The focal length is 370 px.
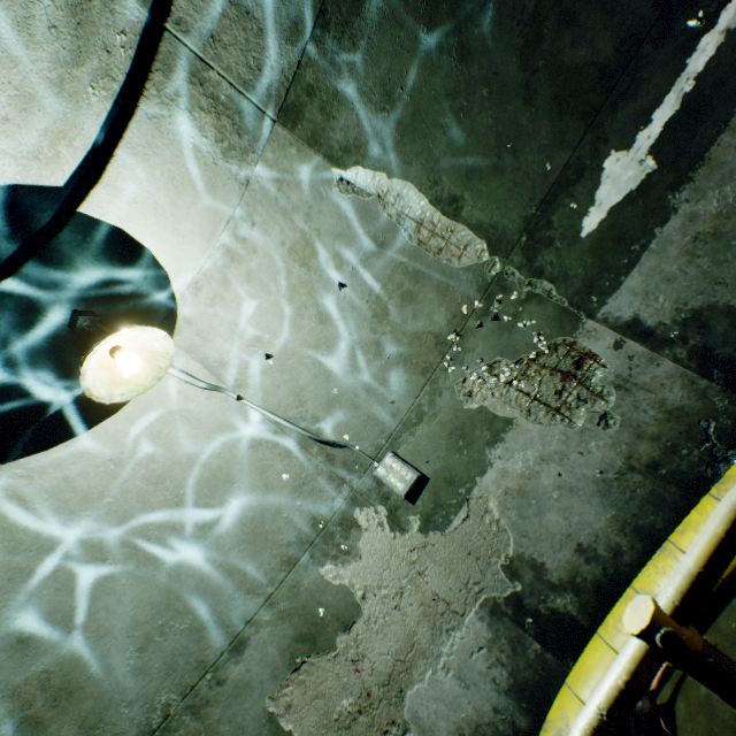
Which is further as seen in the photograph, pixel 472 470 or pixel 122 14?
pixel 472 470

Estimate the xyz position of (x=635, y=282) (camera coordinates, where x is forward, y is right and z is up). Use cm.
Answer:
(325, 236, 76)

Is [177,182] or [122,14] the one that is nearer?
[122,14]

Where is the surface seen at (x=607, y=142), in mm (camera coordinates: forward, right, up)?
(3205, 2088, 1968)

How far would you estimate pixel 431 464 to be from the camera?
3.79 metres

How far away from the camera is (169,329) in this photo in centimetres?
280

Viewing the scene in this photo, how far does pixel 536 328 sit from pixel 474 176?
153 cm

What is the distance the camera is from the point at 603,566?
3.32 meters

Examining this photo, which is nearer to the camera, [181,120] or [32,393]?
[181,120]

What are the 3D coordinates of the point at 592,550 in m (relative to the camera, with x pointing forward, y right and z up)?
(3.36, 2.05, -1.66)

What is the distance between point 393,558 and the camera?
143 inches

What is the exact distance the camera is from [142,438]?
2959 millimetres

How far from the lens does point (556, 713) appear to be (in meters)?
2.91

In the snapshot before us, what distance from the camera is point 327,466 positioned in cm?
380

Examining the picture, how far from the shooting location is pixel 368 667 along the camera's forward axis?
3270mm

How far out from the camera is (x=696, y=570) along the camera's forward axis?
22.5 inches

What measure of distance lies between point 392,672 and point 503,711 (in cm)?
97

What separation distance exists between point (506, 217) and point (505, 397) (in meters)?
1.72

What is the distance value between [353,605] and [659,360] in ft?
11.7

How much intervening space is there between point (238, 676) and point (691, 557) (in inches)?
148

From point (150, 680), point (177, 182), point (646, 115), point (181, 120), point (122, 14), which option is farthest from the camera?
point (646, 115)

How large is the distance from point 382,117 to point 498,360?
2392 mm

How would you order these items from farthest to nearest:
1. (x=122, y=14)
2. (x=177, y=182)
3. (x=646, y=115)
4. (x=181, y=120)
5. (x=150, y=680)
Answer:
1. (x=646, y=115)
2. (x=150, y=680)
3. (x=177, y=182)
4. (x=181, y=120)
5. (x=122, y=14)
